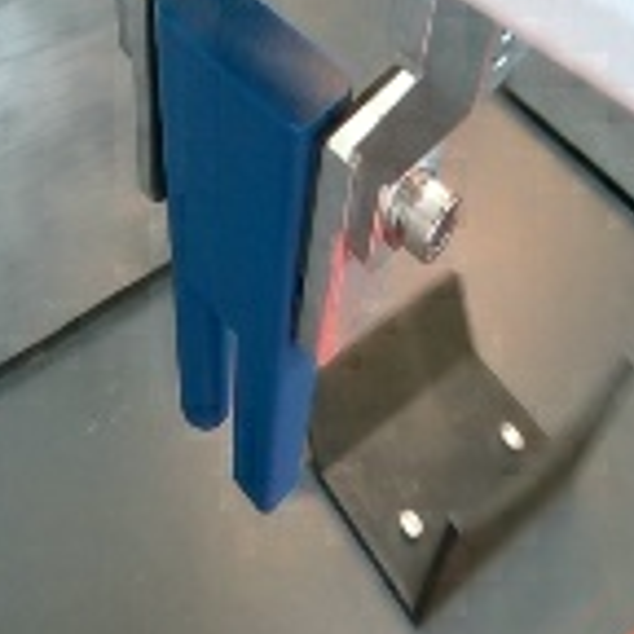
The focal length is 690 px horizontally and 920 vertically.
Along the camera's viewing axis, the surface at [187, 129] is 133 mm out.
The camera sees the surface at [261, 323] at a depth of 142 mm.
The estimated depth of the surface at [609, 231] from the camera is 517 mm.
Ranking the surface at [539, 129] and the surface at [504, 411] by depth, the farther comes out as the surface at [539, 129].
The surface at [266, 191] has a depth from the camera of 123 mm.
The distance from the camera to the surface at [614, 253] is 505 mm.
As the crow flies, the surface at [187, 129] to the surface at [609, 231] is 445 mm.
